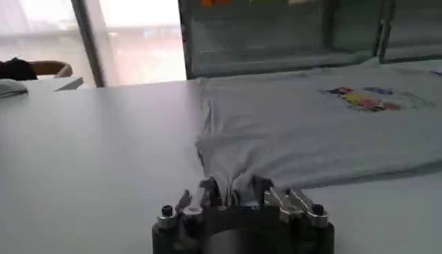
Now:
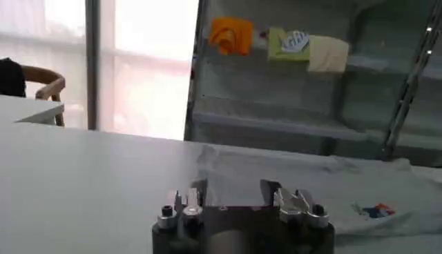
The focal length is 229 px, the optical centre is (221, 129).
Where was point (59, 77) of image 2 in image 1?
[64, 65]
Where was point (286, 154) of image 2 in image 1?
[272, 75]
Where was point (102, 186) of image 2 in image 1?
[133, 109]
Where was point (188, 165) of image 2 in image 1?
[191, 91]
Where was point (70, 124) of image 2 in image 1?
hidden
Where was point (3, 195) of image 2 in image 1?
[73, 121]
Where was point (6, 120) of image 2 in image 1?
[47, 90]
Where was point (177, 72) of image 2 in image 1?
[170, 35]
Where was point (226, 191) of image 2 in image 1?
[222, 99]
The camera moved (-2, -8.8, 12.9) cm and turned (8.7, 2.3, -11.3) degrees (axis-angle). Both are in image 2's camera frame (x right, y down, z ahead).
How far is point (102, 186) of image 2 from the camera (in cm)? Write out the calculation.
Same point in image 1: (133, 109)
Lens distortion: small
With the camera's turn undone = (133, 109) rotated by (-8.7, -2.3, 11.3) degrees = (125, 126)
Shift in y = 126 - 186 = -60 px
Pixels from centre = 126 - 129 = -3 px
Depth = (focal length * move down - pixels from centre * move ahead) / shift = (229 * (-8.8) - (-3) * 12.9) / (-60) = (-2015.2 - (-38.7)) / (-60) = -1976.5 / (-60) = 32.9 cm
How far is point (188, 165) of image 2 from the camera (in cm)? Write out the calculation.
Same point in image 1: (191, 91)
Lens distortion: small
With the camera's turn undone = (191, 91) rotated by (-8.7, -2.3, 11.3) degrees = (187, 120)
Shift in y = 120 - 165 = -45 px
Pixels from centre = 120 - 129 = -9 px
Depth = (focal length * move down - pixels from centre * move ahead) / shift = (229 * (-8.8) - (-9) * 12.9) / (-45) = (-2015.2 - (-116.1)) / (-45) = -1899.1 / (-45) = 42.2 cm
